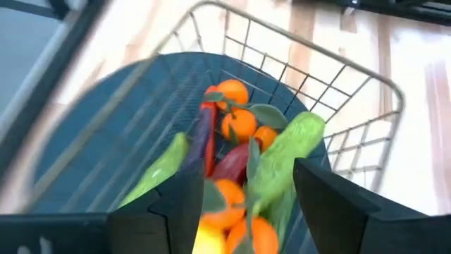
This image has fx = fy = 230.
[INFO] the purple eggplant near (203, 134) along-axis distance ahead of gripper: 141 mm
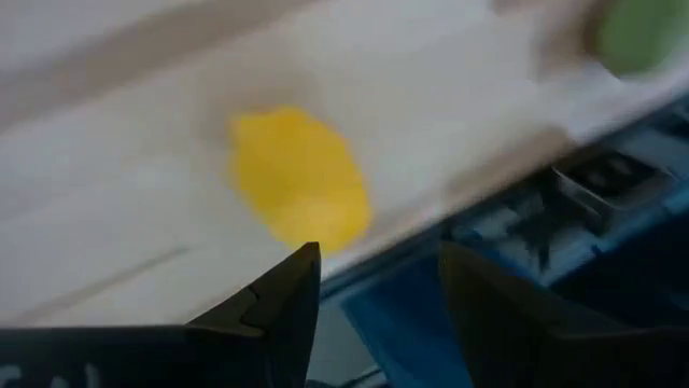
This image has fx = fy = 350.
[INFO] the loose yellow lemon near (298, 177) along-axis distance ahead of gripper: 18 mm
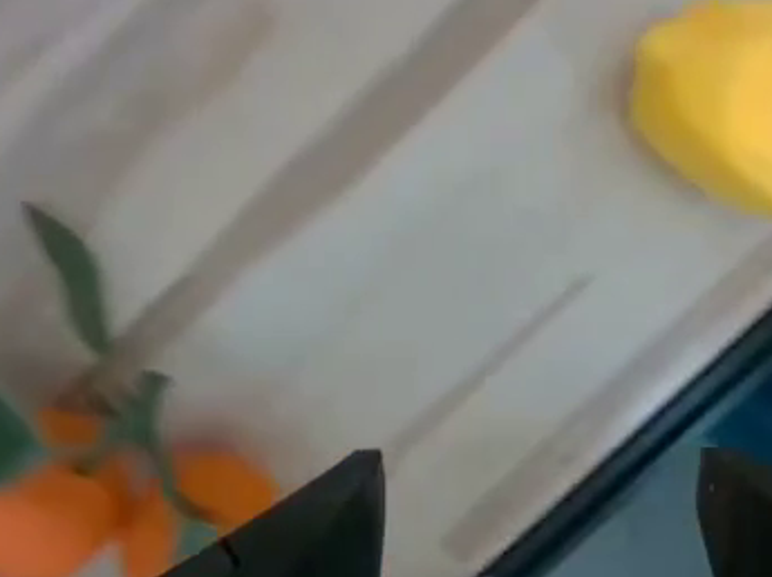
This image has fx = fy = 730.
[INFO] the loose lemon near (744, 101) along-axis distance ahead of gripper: 89 mm
